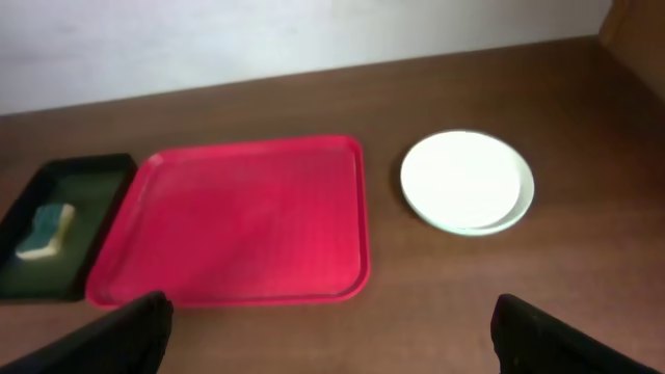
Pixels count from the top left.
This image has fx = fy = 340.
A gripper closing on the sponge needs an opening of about 54 millimeters.
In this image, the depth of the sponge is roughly 520 millimeters.
